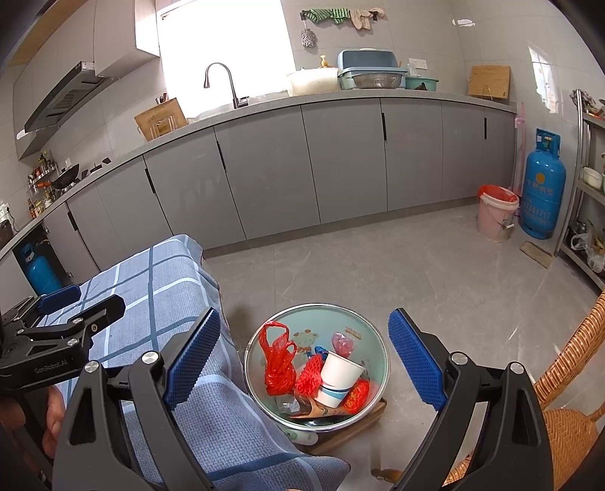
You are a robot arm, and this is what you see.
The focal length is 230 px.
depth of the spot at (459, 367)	0.061 m
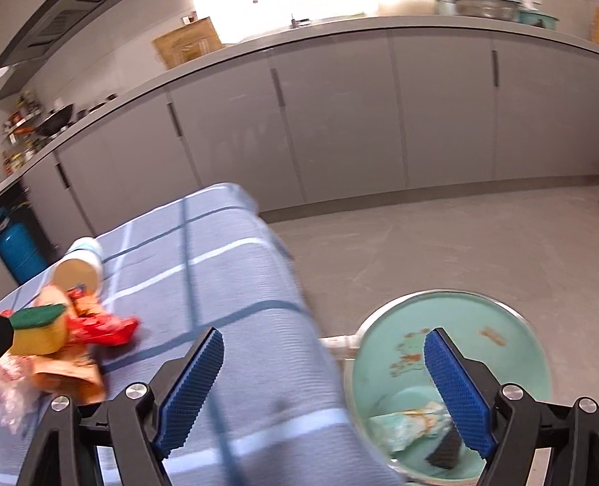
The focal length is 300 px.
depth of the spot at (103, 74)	1.386 m
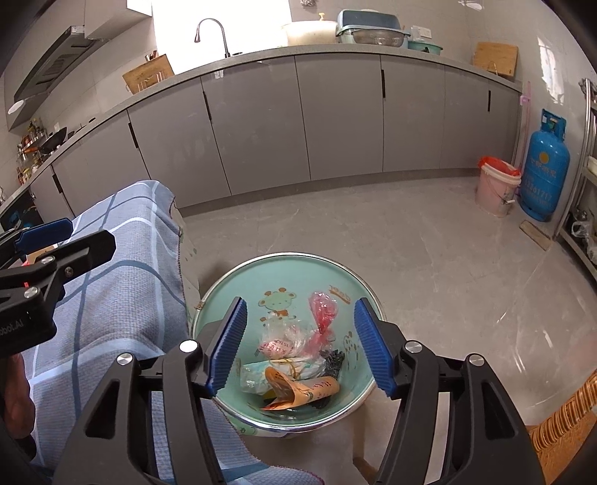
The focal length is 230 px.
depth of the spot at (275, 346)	0.357 m
